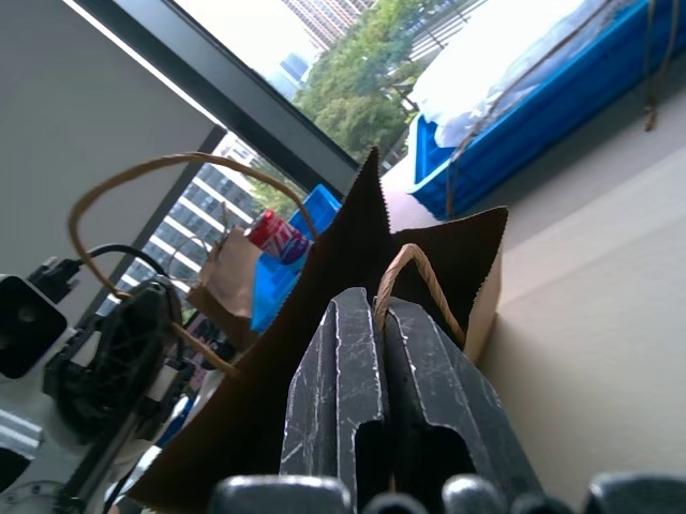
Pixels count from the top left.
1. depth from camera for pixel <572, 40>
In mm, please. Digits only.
358
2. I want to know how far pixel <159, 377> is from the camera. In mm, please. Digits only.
235
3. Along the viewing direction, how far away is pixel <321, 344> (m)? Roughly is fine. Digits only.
0.07
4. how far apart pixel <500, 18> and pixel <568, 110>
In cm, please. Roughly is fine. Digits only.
14
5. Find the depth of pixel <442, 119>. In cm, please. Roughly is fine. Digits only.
48
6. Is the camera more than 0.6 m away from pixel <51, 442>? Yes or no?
No.
